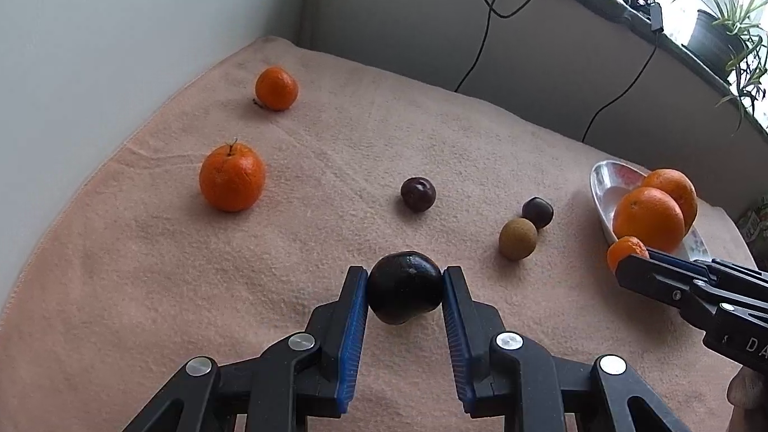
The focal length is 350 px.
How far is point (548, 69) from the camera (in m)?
0.47
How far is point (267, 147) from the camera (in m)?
0.23
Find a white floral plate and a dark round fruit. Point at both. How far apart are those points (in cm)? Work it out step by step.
White floral plate: pixel (612, 177), depth ≈ 30.9 cm
Dark round fruit: pixel (404, 286), depth ≈ 10.8 cm
Offset across the image ≈ 21.8 cm
Depth offset = 30.9 − 10.8 = 20.1 cm
Total distance = √(offset across the image² + depth offset²) = √(21.8² + 20.1²) = 29.7 cm
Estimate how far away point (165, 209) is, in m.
0.17
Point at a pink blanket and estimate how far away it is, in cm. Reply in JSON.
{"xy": [143, 279], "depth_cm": 13.3}
